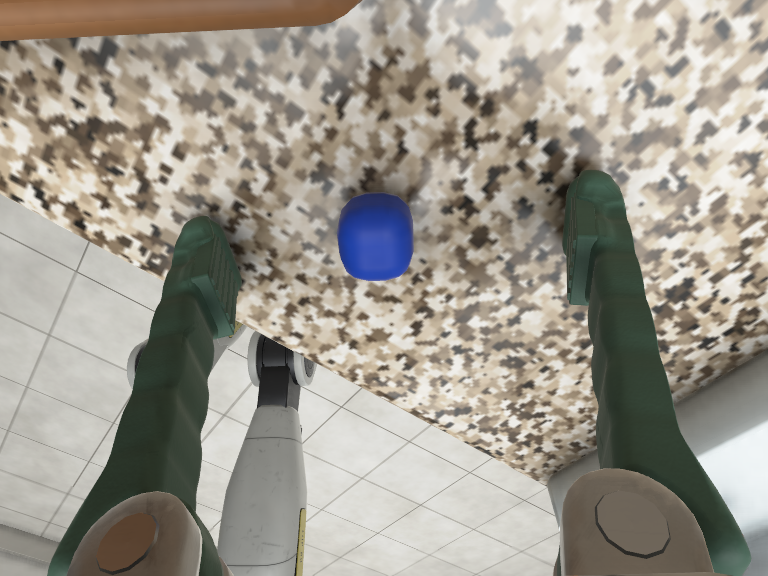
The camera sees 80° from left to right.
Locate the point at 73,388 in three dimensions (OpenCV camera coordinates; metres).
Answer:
(-1.063, 0.344, 1.572)

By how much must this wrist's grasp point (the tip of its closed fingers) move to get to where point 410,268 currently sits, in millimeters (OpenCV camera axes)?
(7, 14, 9)

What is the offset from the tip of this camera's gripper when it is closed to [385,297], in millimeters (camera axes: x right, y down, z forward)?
(-3, 25, 18)

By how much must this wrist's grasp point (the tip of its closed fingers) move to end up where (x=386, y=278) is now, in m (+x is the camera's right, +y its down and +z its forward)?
(-0.002, 0.018, -0.018)

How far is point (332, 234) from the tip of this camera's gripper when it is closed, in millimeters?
23

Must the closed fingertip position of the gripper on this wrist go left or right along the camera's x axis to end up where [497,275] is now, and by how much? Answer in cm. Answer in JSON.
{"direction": "right", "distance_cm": 4.3}

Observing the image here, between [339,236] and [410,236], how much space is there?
2.3cm

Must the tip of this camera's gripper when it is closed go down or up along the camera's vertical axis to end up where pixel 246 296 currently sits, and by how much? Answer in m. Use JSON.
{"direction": "down", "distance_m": 0.025}

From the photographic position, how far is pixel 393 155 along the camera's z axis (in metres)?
0.159

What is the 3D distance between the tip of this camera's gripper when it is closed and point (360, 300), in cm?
3.6

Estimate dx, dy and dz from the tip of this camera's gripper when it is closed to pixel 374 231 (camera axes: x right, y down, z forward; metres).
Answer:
(-0.006, 0.004, -0.030)

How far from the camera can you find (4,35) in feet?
0.199

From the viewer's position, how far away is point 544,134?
153mm

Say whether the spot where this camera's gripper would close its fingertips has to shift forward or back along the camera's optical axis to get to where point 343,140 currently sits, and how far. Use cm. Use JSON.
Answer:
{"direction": "back", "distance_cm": 1.9}

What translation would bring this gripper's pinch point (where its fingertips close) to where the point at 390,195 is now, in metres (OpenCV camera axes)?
(-0.001, -0.010, -0.018)

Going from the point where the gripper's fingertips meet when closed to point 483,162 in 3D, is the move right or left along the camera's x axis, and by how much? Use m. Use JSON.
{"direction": "right", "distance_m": 0.031}

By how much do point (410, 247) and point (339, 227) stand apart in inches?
0.97

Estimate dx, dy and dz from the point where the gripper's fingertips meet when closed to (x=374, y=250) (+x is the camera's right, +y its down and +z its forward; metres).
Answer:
(-0.006, 0.009, -0.027)

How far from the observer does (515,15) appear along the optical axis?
134 mm

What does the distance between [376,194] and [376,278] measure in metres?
0.029
